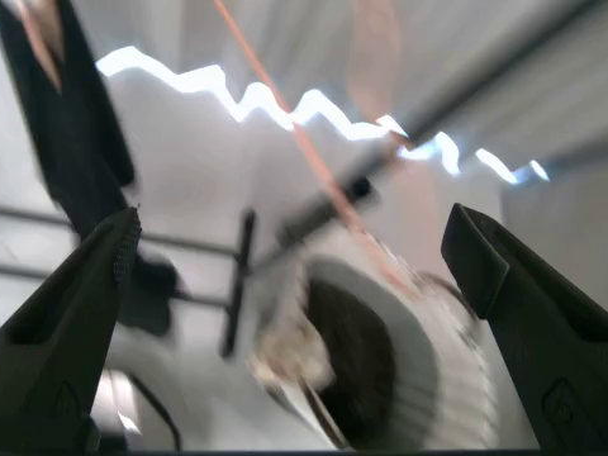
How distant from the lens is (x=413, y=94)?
3.804 feet

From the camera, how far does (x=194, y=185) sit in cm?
110.7

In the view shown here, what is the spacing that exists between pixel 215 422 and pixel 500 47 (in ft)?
3.596

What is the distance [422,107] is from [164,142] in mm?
736

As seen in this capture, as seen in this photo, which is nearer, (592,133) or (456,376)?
(456,376)

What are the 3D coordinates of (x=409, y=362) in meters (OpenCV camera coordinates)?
(0.235, 0.303, 0.948)

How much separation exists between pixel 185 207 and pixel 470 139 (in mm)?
885

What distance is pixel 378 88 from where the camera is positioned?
115.2cm

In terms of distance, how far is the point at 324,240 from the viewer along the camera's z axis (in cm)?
79.1

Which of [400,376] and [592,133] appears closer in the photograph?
[400,376]

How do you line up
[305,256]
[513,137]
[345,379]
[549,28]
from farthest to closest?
[513,137], [345,379], [549,28], [305,256]

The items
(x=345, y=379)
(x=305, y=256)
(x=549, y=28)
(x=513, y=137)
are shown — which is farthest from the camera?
(x=513, y=137)

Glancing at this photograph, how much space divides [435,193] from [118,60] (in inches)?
40.74

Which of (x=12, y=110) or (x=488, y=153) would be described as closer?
(x=12, y=110)

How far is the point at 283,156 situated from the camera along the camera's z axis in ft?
3.953

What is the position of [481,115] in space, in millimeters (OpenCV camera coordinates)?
(494, -314, 1200)

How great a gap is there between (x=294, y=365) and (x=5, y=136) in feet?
3.088

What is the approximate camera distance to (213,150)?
1.145 metres

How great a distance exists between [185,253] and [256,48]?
553 mm

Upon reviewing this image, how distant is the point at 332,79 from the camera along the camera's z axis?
3.711 ft

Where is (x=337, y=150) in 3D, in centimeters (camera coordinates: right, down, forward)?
(9.9, -23.9, 128.0)

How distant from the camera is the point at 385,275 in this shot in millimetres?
824

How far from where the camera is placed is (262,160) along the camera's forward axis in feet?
3.883
